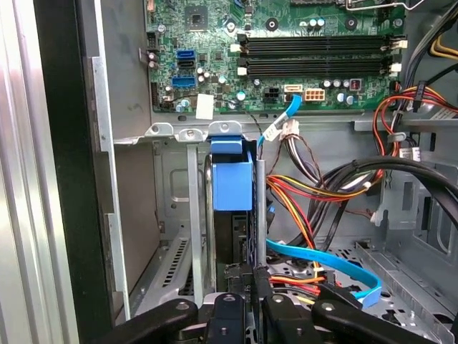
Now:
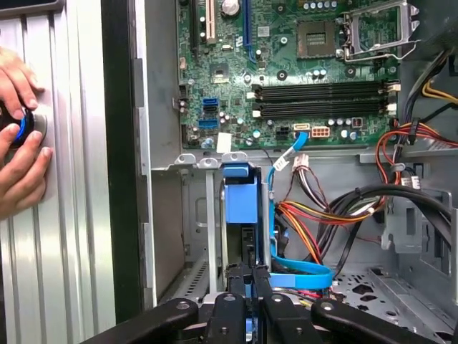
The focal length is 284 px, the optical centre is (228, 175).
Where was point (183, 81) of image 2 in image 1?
[152, 27]
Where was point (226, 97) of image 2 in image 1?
[205, 50]
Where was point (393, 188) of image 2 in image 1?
[396, 162]
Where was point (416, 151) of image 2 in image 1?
[417, 119]
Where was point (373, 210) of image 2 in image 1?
[370, 184]
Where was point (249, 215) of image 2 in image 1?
[243, 202]
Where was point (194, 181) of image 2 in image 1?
[168, 150]
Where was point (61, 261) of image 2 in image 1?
[13, 243]
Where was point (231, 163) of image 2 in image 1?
[220, 136]
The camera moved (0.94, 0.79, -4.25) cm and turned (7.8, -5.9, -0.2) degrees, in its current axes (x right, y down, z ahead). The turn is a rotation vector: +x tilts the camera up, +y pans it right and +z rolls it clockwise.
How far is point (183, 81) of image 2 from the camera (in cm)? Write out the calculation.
In image 1: (152, 27)
Lens distortion: small
With the camera's turn undone = (152, 27) rotated by (-7.8, 5.9, 0.2) degrees = (186, 75)
Parallax in y = 75 - 81 = -6 px, too small to triangulate
Estimated depth ~ 33.8 cm
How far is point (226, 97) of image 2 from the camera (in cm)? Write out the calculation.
In image 1: (205, 50)
Lens distortion: small
With the camera's turn undone = (205, 50) rotated by (-7.8, 5.9, 0.2) degrees = (235, 94)
Parallax in x = 235 - 226 = 9 px, too small to triangulate
Estimated depth ~ 33.3 cm
